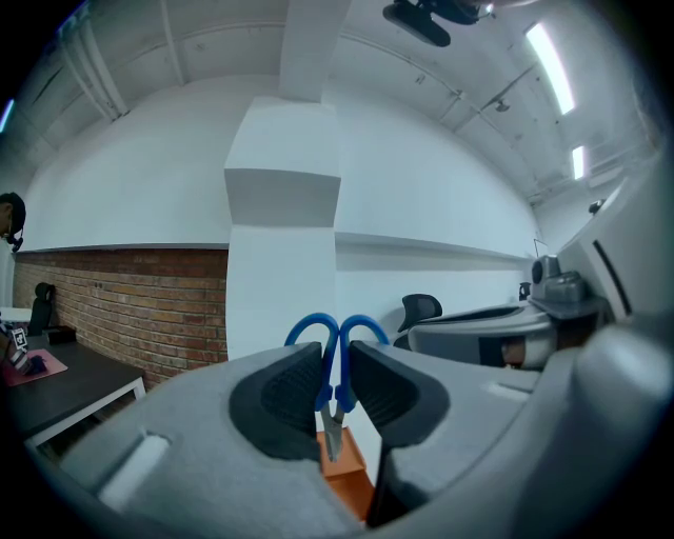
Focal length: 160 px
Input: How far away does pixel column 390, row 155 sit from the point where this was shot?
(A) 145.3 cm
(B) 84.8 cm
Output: (B) 84.8 cm
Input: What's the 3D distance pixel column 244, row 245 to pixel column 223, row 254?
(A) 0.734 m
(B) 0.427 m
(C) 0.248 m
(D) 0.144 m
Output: (C) 0.248 m
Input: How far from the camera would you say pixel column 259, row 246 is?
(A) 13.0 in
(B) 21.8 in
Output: (B) 21.8 in
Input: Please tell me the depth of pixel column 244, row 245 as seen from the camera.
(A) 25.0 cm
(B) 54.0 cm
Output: (B) 54.0 cm
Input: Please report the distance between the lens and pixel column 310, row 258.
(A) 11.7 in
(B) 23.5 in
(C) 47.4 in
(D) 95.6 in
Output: (B) 23.5 in
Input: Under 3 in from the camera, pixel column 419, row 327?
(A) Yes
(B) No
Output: (B) No
